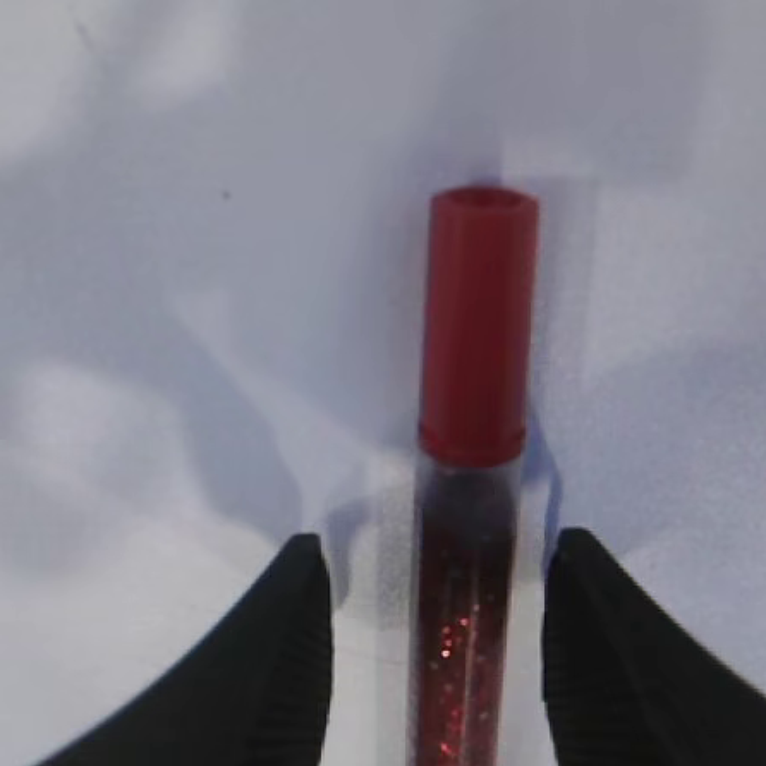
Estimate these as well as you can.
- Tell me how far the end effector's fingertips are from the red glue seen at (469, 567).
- 12 millimetres
